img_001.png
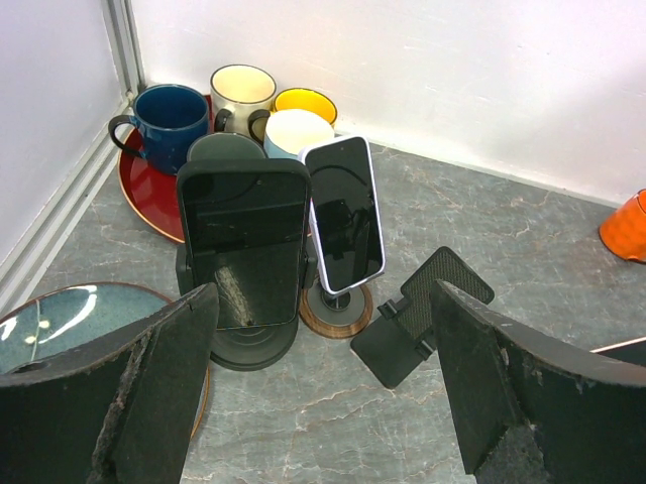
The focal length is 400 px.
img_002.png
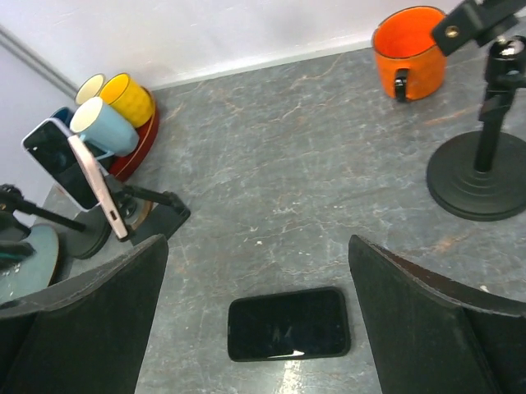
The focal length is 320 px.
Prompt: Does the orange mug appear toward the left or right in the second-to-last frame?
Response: Right.

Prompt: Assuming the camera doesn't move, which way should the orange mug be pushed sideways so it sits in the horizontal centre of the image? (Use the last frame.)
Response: Left.

